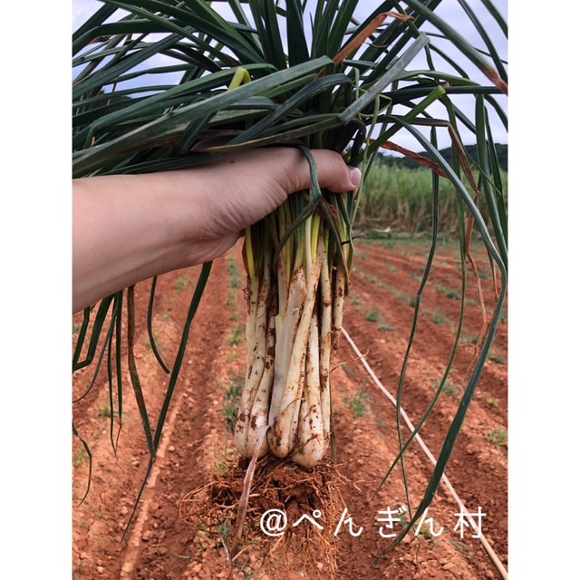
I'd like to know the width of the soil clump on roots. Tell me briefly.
Close to 14.0 centimeters.
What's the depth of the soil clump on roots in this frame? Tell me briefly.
Roughly 73.0 centimeters from the viewpoint.
